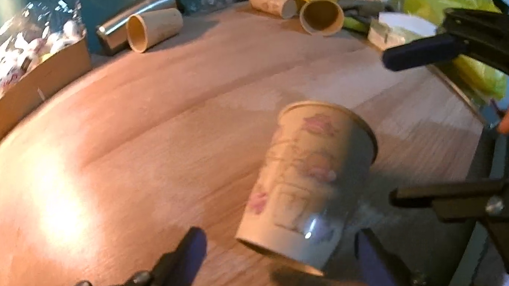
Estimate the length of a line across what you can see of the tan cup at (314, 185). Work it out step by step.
Real size ≈ 5.2 cm
Edges: (264, 164), (355, 203)
Apparent size = √((355 − 264)² + (203 − 164)²) = 99 px
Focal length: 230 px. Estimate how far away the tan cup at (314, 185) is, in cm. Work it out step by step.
Depth = focal length × real size / apparent size = 230 × 5.2 / 99 = 12.1 cm
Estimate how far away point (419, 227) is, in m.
0.164
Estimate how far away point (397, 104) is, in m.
0.254
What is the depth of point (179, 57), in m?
0.278
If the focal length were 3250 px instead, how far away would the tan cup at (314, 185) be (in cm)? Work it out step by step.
Depth = focal length × real size / apparent size = 3250 × 5.2 / 99 = 170.7 cm
